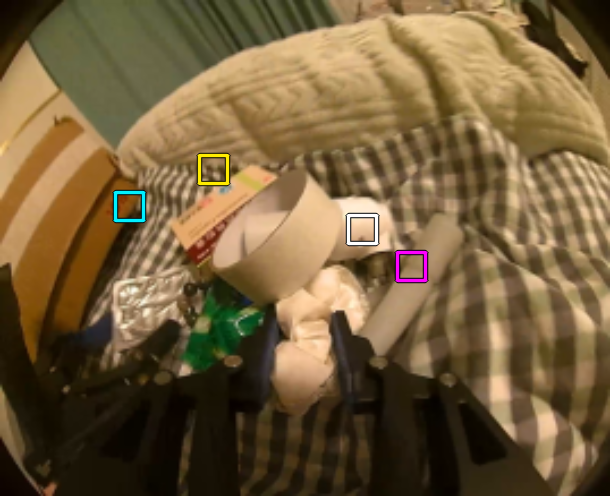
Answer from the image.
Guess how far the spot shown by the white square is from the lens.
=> 144 millimetres
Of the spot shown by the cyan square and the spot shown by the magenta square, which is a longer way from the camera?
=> The spot shown by the cyan square
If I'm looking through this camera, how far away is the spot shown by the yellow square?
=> 243 millimetres
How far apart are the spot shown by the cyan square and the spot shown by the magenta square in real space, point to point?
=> 271 millimetres
